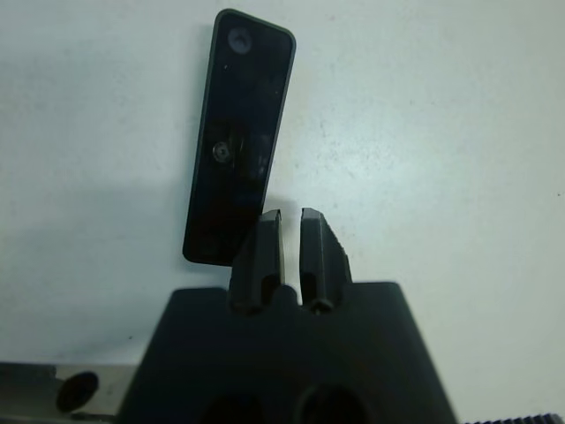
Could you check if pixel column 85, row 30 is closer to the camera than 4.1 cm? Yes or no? no
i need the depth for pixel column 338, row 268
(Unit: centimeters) The camera is separated from pixel column 338, row 268 by 7.8 cm.
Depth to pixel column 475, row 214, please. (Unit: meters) In camera coordinates, pixel column 475, row 214 has a depth of 0.150 m.
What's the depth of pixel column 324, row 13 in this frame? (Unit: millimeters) Pixel column 324, row 13 has a depth from the camera of 105 mm.
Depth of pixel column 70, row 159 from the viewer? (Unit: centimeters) The estimated depth of pixel column 70, row 159 from the camera is 10.1 cm.
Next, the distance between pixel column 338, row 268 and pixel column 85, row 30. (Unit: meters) The real-world distance between pixel column 338, row 268 and pixel column 85, row 30 is approximately 0.122 m.
